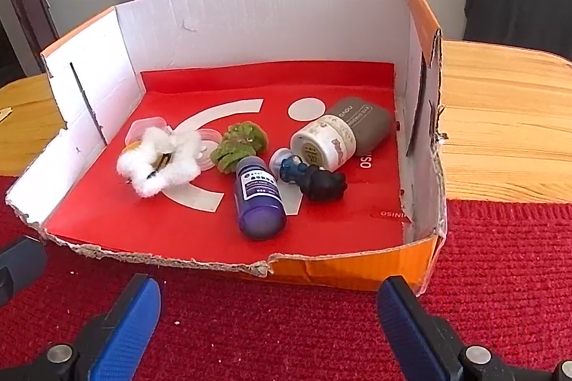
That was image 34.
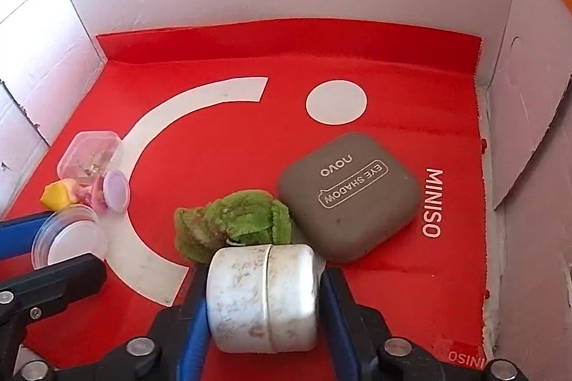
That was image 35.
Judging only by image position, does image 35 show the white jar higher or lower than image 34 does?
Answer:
lower
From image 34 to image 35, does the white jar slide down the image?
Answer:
yes
